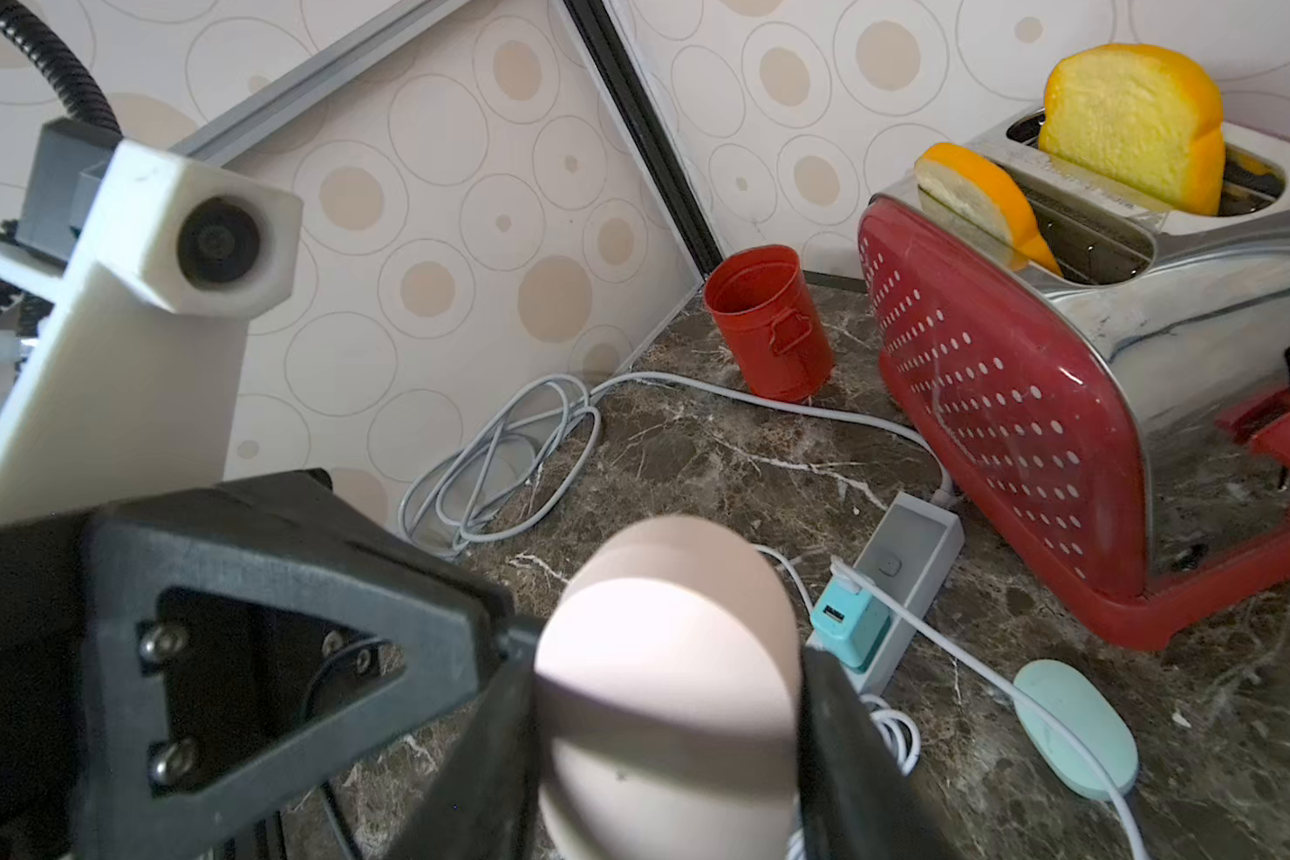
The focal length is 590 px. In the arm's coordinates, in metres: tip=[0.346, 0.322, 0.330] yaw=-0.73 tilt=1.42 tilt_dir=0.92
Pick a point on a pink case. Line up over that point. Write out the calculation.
Pink case: at (665, 694)
Where the gripper would land: (671, 688)
Error right in the image ≈ 0.005 m
Error up in the image ≈ -0.007 m
Image right, in the arm's axes = (cos(yaw), sin(yaw)) = (cos(-0.73), sin(-0.73)) = (0.745, -0.667)
Image up, in the arm's axes = (-sin(yaw), cos(yaw)) = (0.667, 0.745)
Move = error right · image right + error up · image up = 0.005 · (0.745, -0.667) + (-0.007) · (0.667, 0.745) = (-0.001, -0.009) m
Target = tip + move = (0.346, 0.322) + (-0.001, -0.009) = (0.345, 0.313) m
Distance to move = √((-0.001)² + (-0.009)²) = 0.009 m
Already lined up (within 0.02 m)? 0.009 < 0.02, so yes
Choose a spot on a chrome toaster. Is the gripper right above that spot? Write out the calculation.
Chrome toaster: at (1285, 285)
Where the gripper would land: (671, 688)
Error right in the image ≈ 0.214 m
Error up in the image ≈ 0.163 m
Image right, in the arm's axes = (cos(yaw), sin(yaw)) = (cos(-0.73), sin(-0.73)) = (0.745, -0.667)
Image up, in the arm's axes = (-sin(yaw), cos(yaw)) = (0.667, 0.745)
Move = error right · image right + error up · image up = 0.214 · (0.745, -0.667) + 0.163 · (0.667, 0.745) = (0.268, -0.021) m
Target = tip + move = (0.346, 0.322) + (0.268, -0.021) = (0.614, 0.301) m
Distance to move = √(0.268² + (-0.021)²) = 0.269 m
Lined up (within 0.02 m)? 0.269 ≥ 0.02, so no
